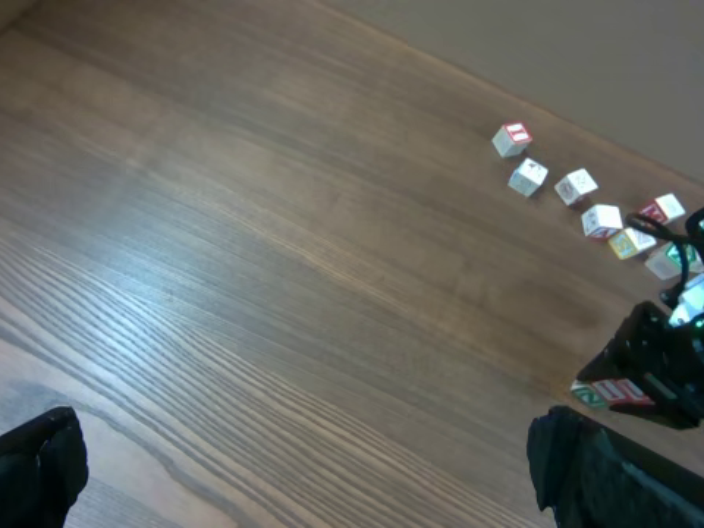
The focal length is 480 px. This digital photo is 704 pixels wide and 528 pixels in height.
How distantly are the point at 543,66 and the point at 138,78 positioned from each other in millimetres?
526

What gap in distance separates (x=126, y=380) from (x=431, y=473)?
30.1 cm

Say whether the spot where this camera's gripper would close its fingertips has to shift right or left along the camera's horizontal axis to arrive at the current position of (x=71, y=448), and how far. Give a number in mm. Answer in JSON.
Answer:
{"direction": "left", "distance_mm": 46}

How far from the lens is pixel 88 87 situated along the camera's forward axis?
55.5 cm

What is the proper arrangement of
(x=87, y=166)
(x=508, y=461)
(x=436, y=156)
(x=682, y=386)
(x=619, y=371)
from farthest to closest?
(x=436, y=156) > (x=87, y=166) > (x=508, y=461) > (x=619, y=371) > (x=682, y=386)

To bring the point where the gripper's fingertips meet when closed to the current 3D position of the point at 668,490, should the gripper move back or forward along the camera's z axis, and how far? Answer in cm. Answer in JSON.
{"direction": "back", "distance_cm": 2.8}

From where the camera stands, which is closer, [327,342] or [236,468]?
[236,468]

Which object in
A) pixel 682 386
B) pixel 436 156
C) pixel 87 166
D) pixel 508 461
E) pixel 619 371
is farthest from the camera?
pixel 436 156

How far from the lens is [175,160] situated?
1.760 ft

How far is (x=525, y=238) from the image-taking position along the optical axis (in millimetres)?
593

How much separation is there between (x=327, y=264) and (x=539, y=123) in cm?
38.0

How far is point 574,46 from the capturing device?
611mm

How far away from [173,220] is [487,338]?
364 millimetres

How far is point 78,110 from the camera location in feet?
1.767

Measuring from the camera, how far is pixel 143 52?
59.4cm

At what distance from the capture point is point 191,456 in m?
0.417

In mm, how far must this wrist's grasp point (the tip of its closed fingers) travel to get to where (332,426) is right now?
379

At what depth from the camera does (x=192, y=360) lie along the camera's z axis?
0.450 metres

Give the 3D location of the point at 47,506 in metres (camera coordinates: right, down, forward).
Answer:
(-0.054, 0.043, 0.080)

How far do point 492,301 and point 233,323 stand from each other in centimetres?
28.5

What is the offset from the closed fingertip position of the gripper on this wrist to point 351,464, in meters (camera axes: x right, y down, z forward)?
(0.007, 0.153, 0.348)

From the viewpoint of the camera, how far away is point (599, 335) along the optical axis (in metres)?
0.558

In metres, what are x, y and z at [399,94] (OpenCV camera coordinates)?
(0.063, -0.229, 0.650)

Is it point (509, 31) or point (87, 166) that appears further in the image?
point (509, 31)

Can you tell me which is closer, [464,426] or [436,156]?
[464,426]

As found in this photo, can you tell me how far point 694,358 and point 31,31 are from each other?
79.1cm

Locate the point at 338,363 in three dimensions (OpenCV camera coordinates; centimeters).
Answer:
(-1.5, 10.0, 47.9)
